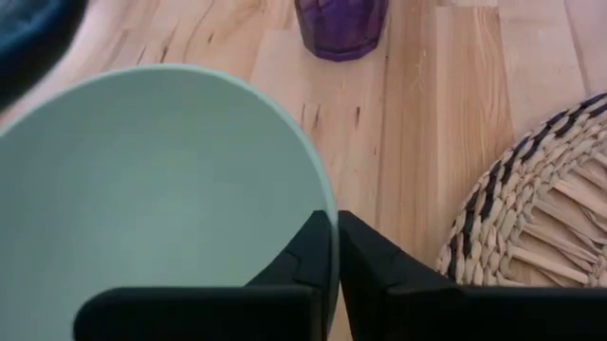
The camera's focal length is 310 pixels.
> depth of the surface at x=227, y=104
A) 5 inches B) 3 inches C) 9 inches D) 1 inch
A)
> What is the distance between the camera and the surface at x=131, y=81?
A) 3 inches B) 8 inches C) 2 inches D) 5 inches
D)
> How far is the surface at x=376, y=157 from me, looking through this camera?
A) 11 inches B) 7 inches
B)
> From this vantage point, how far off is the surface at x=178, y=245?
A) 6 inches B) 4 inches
A)
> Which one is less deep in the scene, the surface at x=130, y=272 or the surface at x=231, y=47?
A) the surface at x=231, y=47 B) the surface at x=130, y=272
B)
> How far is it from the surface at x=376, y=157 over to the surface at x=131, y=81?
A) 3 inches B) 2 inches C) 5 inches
C)
